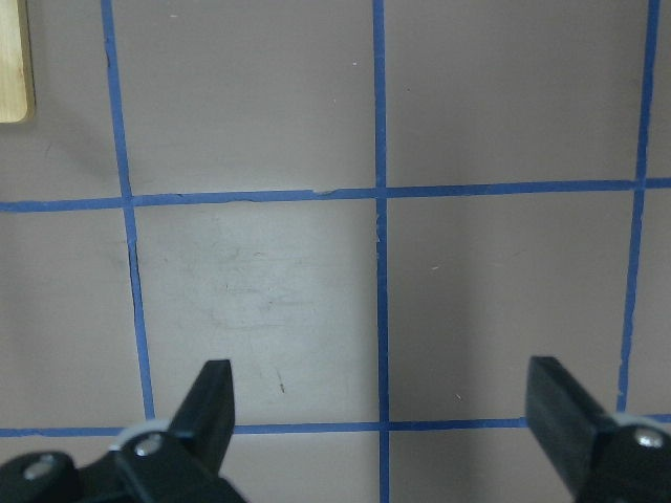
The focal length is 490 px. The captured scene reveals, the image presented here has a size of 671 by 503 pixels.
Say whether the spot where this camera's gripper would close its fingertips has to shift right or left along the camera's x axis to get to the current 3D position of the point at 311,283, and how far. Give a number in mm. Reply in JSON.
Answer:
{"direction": "left", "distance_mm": 43}

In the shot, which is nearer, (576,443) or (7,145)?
(576,443)

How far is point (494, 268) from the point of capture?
46.9cm

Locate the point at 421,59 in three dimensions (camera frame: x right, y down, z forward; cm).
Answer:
(6.9, -17.0, 43.6)

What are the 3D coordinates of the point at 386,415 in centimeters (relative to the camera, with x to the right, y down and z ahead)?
(4.3, 16.8, 49.8)

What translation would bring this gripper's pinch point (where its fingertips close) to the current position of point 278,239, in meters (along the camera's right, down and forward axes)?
(-0.074, -0.049, 0.308)

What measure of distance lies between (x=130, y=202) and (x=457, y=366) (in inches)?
13.91

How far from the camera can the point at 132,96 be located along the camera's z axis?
44.5cm

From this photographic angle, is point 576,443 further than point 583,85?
No

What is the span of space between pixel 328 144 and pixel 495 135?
0.500 feet

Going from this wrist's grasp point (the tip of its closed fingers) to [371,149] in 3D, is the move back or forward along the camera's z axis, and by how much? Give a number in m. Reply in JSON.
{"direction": "forward", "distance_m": 0.292}

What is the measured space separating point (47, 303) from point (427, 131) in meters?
0.402

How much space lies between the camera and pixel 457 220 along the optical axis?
0.462m

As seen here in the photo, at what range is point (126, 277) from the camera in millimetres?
475

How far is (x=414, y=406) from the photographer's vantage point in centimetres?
49.5

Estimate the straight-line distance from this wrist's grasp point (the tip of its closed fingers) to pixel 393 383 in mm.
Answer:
348

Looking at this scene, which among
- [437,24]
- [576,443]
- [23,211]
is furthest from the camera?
[23,211]

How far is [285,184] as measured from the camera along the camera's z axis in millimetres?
458

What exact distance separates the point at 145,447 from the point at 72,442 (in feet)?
1.652

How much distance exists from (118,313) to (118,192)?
119 mm

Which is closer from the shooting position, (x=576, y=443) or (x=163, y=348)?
(x=576, y=443)

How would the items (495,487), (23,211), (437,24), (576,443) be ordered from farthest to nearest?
(495,487), (23,211), (437,24), (576,443)

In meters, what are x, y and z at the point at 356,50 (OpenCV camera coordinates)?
(0.011, -0.177, 0.436)

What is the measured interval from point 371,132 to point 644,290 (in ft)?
0.993

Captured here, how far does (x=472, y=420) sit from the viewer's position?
0.498 m

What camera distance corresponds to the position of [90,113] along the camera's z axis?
44.8 cm

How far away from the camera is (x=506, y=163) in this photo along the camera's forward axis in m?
0.452
